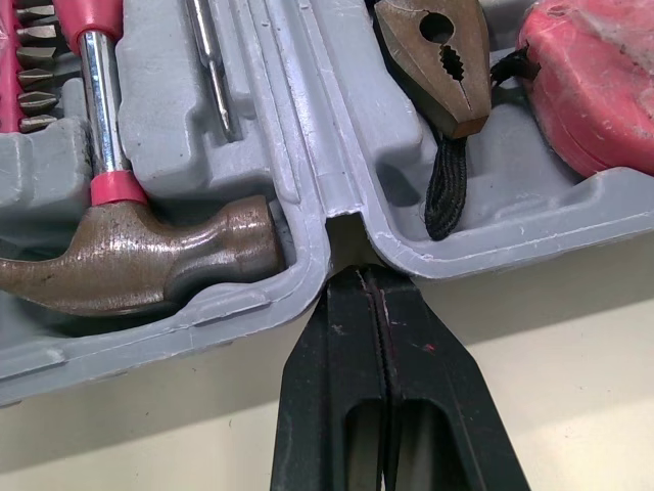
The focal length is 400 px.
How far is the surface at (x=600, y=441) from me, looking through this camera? approx. 102 mm
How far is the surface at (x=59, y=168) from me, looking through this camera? approx. 96 mm
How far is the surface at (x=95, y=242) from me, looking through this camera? approx. 88 mm
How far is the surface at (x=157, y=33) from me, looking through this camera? approx. 103 mm
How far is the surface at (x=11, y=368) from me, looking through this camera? approx. 81 mm
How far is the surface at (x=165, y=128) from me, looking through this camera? approx. 94 mm
